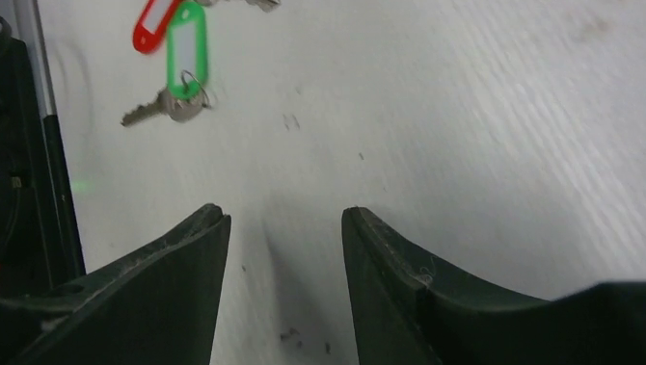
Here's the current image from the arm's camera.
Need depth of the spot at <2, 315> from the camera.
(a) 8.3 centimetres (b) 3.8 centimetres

(b) 3.8 centimetres

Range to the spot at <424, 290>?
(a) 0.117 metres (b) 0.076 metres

(b) 0.076 metres

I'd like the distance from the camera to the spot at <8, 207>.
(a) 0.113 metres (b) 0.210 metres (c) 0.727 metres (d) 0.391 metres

(b) 0.210 metres

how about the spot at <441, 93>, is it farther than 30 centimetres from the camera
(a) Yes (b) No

(b) No

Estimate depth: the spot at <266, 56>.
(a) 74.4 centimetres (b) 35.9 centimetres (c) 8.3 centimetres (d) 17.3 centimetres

(d) 17.3 centimetres

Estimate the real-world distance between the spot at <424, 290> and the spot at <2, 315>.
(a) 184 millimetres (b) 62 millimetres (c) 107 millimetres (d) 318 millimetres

(b) 62 millimetres

